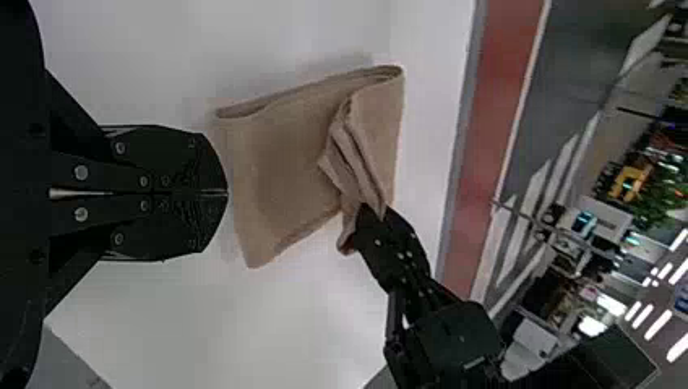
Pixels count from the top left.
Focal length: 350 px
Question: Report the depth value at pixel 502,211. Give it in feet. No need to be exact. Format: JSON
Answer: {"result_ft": 13}

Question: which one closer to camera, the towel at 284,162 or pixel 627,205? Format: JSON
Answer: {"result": "towel at 284,162"}

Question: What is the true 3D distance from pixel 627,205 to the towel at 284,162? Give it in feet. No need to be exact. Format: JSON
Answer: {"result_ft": 35}

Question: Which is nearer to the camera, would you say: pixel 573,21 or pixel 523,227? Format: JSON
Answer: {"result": "pixel 573,21"}

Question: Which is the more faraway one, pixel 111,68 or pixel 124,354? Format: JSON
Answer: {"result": "pixel 124,354"}

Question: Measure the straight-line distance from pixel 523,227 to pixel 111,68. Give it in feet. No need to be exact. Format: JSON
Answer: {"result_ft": 19}

